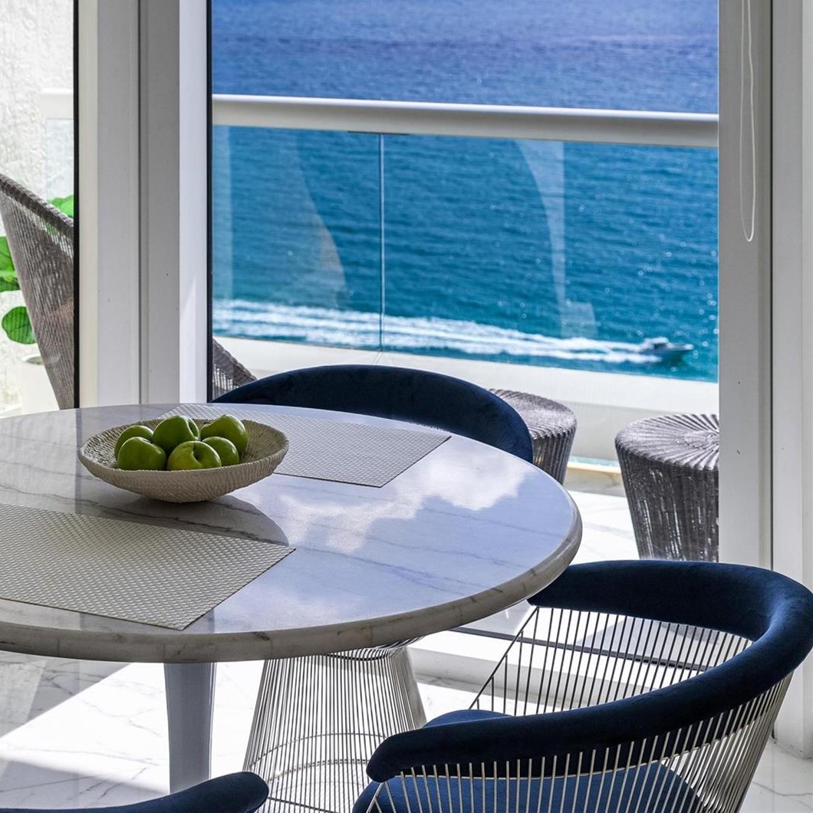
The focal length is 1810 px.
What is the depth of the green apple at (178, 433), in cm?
280.3
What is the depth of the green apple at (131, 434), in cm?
281.7
